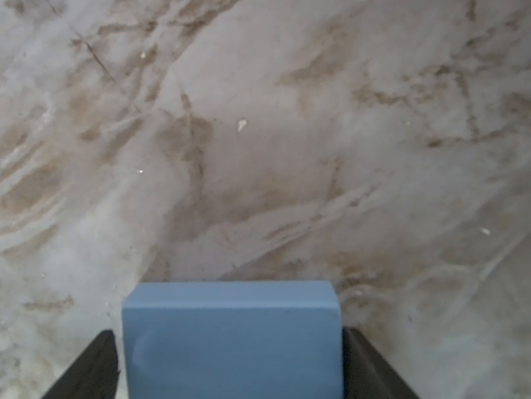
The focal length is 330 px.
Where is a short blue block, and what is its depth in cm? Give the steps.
Position in the image: (222, 344)
Endpoints: (125, 345), (341, 345)
Span in the image = 341 - 125 = 216 px
True span ~ 5.8 cm
Distance from the camera = focal length * true span / span in the image = 330 * 5.8 / 216 = 8.9 cm
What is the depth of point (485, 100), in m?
0.092
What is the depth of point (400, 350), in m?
0.099
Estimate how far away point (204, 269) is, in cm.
10.4
